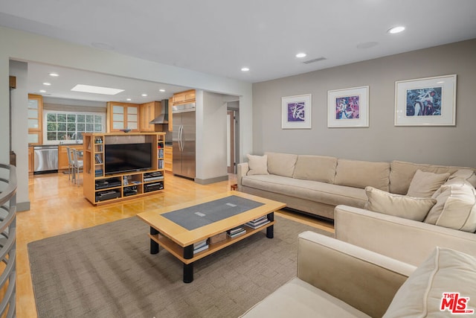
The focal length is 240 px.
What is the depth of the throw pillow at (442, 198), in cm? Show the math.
Opposite edges: (462, 178), (424, 222)
Actual size ≈ 41.0 cm
Apparent size = √((462 - 424)² + (222 - 178)²) = 58 px
Depth = focal length · actual size / apparent size = 240 · 41.0 / 58 = 169.7 cm
